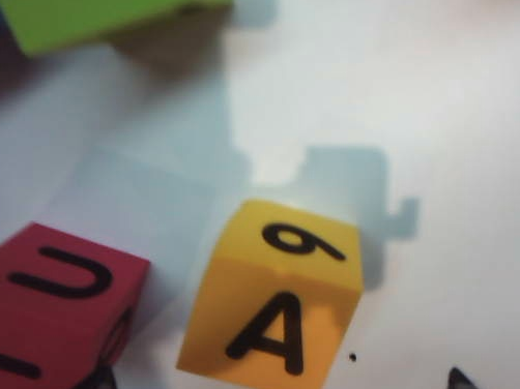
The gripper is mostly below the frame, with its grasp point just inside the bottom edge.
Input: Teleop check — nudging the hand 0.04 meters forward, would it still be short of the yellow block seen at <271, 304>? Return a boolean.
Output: True
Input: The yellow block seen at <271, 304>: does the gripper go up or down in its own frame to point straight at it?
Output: Down
